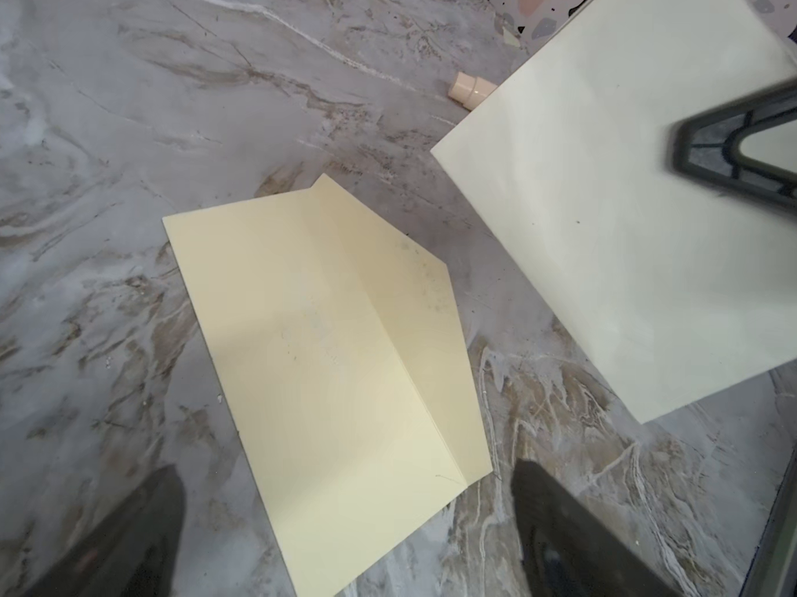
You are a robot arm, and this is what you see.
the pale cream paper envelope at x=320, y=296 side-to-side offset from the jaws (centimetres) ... 1.7 left
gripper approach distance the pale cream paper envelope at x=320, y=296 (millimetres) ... 164
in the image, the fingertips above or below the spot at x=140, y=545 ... above
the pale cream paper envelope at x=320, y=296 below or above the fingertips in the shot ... above
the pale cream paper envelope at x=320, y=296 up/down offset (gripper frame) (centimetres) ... 4.5 down
